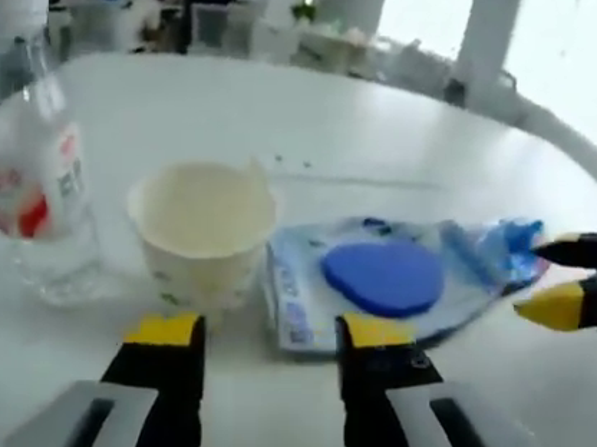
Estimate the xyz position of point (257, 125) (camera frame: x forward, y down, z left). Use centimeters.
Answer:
(41.2, -13.9, 5.7)

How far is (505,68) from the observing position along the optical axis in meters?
1.926

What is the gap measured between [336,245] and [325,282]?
4.0cm

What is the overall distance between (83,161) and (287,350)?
0.894ft

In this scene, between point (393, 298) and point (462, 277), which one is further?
point (462, 277)

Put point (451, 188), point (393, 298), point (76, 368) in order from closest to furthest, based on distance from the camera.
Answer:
point (76, 368) → point (393, 298) → point (451, 188)

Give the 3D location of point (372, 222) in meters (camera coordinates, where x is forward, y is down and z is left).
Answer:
(0.282, 0.000, -0.070)

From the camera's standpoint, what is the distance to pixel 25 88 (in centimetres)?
7.5

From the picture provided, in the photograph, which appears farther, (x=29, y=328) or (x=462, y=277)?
(x=462, y=277)

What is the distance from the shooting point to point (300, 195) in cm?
30.1

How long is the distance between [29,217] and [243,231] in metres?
0.103

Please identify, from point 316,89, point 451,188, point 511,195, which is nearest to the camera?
point 451,188

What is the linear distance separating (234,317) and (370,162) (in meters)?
0.293

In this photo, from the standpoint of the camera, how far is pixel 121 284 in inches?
6.81

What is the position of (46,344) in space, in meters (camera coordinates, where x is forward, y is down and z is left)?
(0.122, 0.078, 0.142)

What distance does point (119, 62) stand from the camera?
0.571 meters

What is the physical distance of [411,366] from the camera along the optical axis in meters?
0.079

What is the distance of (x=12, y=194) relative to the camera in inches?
3.44

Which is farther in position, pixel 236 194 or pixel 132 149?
pixel 132 149

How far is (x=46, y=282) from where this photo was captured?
131 mm

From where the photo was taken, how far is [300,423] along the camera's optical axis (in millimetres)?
139

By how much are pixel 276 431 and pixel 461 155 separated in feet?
1.895

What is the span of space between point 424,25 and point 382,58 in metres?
1.012
